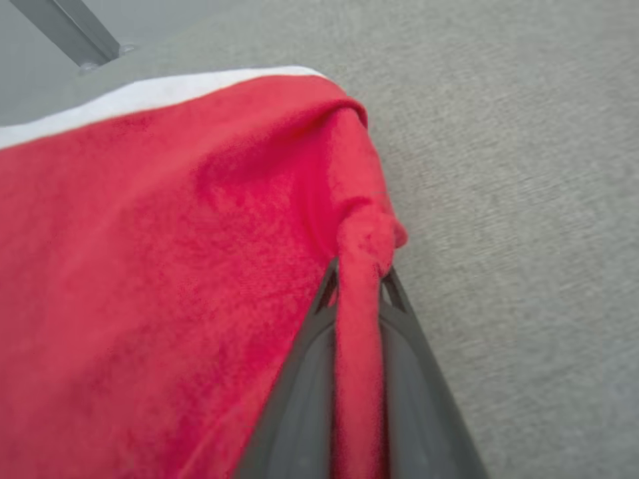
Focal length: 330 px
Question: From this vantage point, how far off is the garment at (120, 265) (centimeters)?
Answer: Around 13.1 centimetres

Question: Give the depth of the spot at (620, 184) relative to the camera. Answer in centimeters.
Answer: Around 11.1 centimetres

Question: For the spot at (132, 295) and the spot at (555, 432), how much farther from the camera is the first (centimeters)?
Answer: Around 4.0 centimetres

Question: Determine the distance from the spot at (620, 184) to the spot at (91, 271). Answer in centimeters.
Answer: Around 20.4 centimetres

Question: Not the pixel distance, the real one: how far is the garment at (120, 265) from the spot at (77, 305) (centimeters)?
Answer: Around 2.1 centimetres

